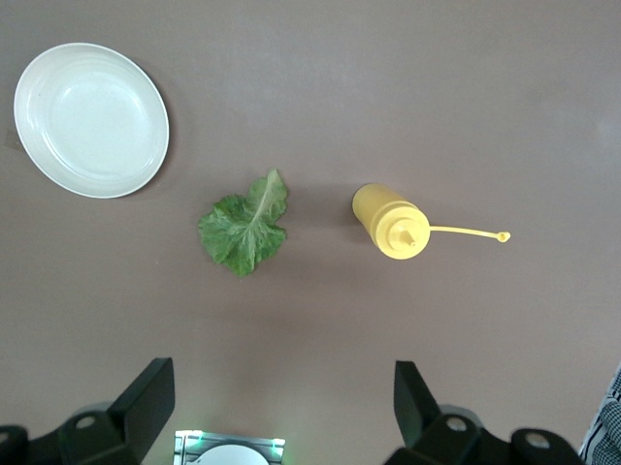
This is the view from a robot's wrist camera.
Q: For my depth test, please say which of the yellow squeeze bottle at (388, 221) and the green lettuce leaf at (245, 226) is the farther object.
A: It would be the green lettuce leaf.
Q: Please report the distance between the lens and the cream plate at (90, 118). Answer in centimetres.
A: That's 51 cm.
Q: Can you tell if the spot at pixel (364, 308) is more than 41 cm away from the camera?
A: yes
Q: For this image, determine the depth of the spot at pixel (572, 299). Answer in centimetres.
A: I'd say 64 cm.
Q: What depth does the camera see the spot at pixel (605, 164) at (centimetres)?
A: Maybe 58 cm.
